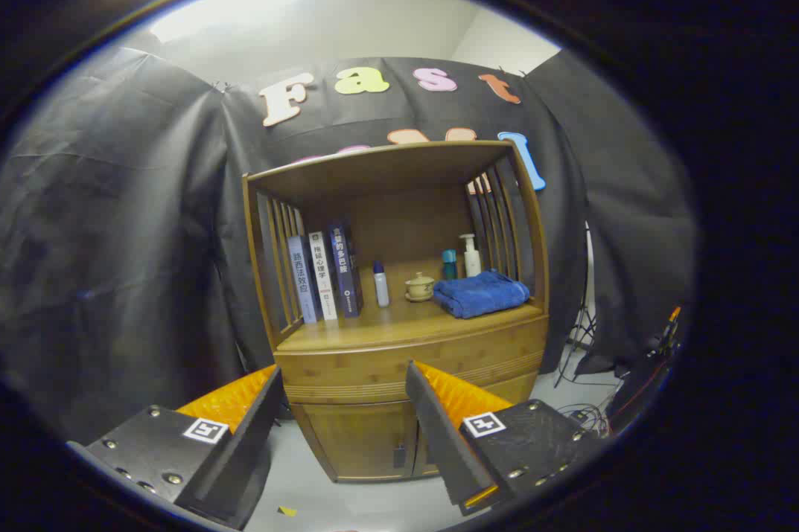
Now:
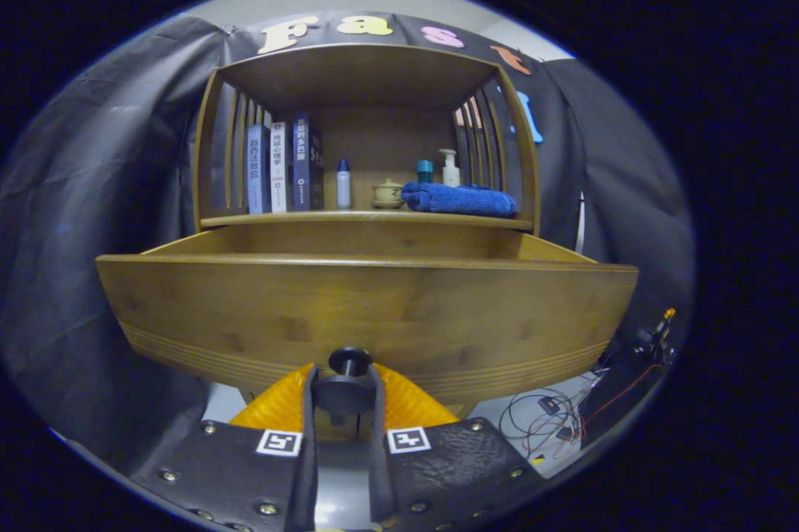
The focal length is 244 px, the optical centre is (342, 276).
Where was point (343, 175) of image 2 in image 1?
[380, 277]
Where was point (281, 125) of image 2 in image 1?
[318, 235]
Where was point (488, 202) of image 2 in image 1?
[507, 300]
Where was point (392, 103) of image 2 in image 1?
[409, 189]
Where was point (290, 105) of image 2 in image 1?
[317, 200]
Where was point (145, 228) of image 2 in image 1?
[199, 330]
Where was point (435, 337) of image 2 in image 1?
hidden
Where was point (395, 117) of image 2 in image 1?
[414, 203]
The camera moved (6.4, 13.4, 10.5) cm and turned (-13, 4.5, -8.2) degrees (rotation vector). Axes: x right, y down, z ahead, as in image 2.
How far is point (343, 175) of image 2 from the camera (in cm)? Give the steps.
Match in image 1: (380, 277)
Lens distortion: too large to triangulate
Depth by eye ≈ 54.3 cm
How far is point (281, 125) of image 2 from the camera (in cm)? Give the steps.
Match in image 1: (318, 235)
Lens distortion: too large to triangulate
Depth by eye ≈ 44.5 cm
